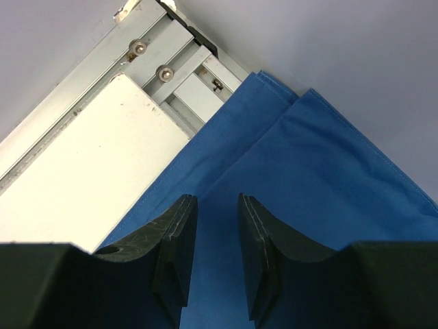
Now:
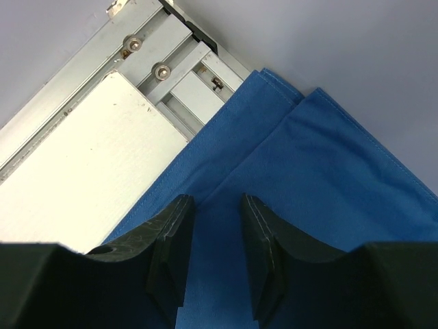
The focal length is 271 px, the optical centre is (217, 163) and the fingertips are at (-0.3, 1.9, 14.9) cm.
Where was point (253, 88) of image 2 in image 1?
[251, 89]
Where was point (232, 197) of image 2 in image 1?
[230, 192]
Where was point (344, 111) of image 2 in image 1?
[335, 110]
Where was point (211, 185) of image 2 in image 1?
[211, 179]
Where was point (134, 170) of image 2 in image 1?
[140, 165]
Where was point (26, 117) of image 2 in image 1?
[38, 117]
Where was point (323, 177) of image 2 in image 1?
[317, 171]
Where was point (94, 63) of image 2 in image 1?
[102, 66]
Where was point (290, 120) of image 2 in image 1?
[285, 119]
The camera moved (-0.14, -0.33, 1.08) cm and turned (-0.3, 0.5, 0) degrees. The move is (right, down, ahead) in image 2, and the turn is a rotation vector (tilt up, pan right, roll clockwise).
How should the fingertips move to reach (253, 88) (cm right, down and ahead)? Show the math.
Match in image 1: (251, 89)
Lens distortion: small
With the camera's turn undone = (251, 89) rotated by (0.3, -0.5, 0) degrees = (249, 88)
Disparity in x = 249 - 253 = -4 px, too small to triangulate
Estimated depth ≈ 16.3 cm
Right of the camera = (x - centre x) × depth / focal length = (253 - 217) × 16.3 / 271 = 2.2 cm
Down from the camera = (y - centre y) × depth / focal length = (88 - 163) × 16.3 / 271 = -4.5 cm
Offset = (right, down, depth) - fingertips = (2.2, -4.5, 16.3) - (-0.3, 1.9, 14.9) = (2.5, -6.4, 1.4) cm
Between the fingers? no
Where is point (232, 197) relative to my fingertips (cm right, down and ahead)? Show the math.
Match in image 1: (230, 192)
Lens distortion: small
With the camera's turn undone = (230, 192) rotated by (0.3, -0.5, 0) degrees = (228, 191)
Disparity in y = 191 - 197 = -6 px, too small to triangulate
Estimated depth ≈ 15.1 cm
Right of the camera = (x - centre x) × depth / focal length = (232 - 217) × 15.1 / 271 = 0.8 cm
Down from the camera = (y - centre y) × depth / focal length = (197 - 163) × 15.1 / 271 = 1.9 cm
Offset = (right, down, depth) - fingertips = (0.8, 1.9, 15.1) - (-0.3, 1.9, 14.9) = (1.1, 0.0, 0.2) cm
Between the fingers? yes
